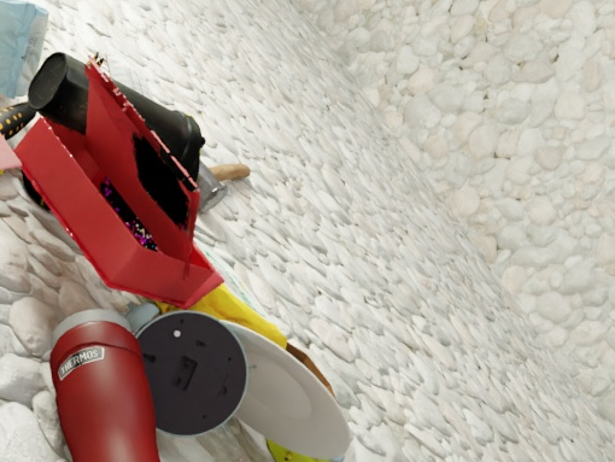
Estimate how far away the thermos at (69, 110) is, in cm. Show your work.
Edges: (34, 76), (199, 152)
Real span across the view ≈ 20.7 cm
Span in pixels = √((199 - 34)² + (152 - 76)²) = 182 px
Focal length ≈ 1110 px
Depth = focal length × real span / span in pixels = 1110 × 20.7 / 182 = 126.2 cm
